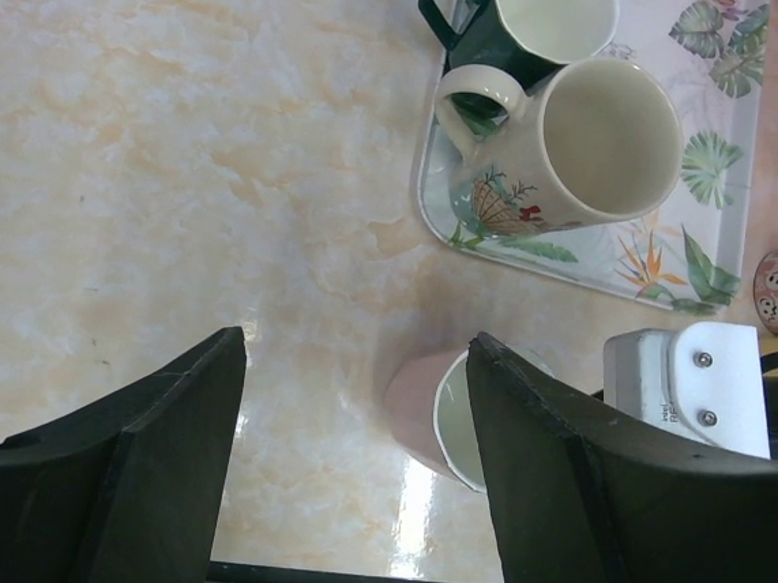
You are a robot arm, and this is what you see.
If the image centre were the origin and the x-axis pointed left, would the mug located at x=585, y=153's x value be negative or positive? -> negative
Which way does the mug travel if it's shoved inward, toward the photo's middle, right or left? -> left
